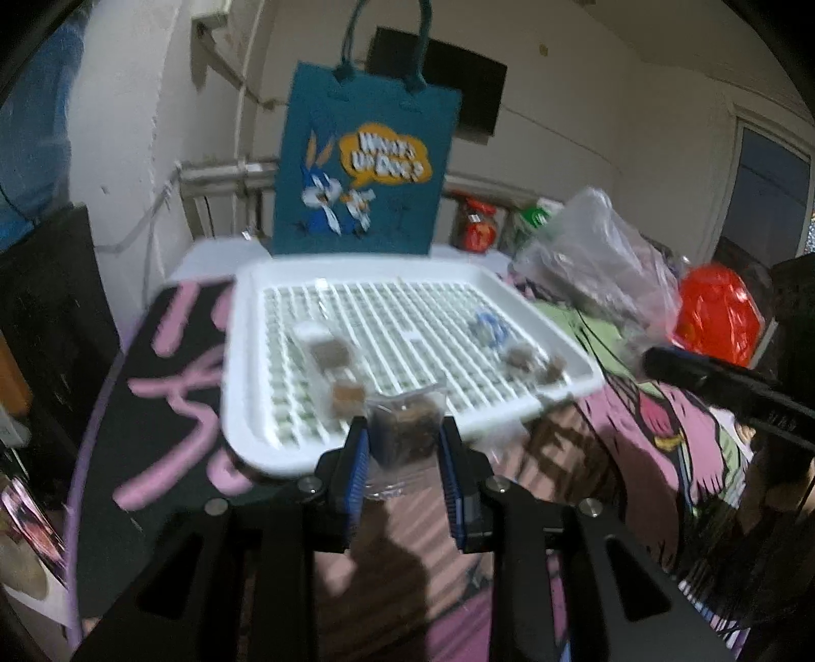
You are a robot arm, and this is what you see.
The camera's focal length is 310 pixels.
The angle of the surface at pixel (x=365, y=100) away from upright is 4 deg.
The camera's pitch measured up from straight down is 57 deg.
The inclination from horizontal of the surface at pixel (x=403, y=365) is 1 deg.
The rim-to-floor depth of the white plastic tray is 2.7 cm.
